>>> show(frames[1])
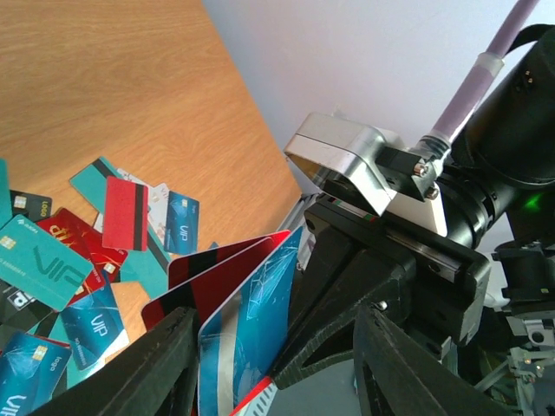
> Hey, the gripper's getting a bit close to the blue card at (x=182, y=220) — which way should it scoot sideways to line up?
left
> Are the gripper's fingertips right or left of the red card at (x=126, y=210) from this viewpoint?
right
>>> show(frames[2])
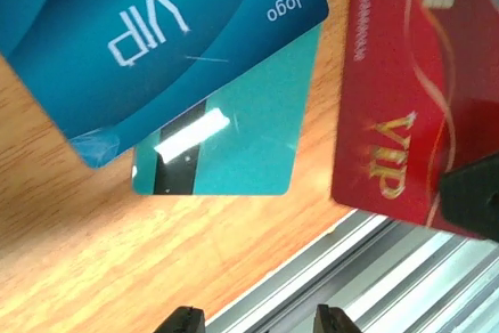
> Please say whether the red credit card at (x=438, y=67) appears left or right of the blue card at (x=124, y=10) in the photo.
right
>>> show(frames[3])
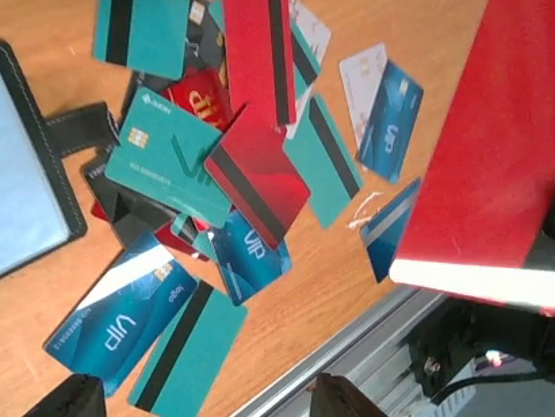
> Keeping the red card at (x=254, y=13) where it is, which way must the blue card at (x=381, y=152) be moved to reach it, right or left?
left
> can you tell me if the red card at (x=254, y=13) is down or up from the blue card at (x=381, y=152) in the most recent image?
up
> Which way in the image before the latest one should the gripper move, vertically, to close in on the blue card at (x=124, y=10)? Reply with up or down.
up
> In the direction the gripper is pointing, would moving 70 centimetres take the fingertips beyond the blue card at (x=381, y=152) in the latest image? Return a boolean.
true
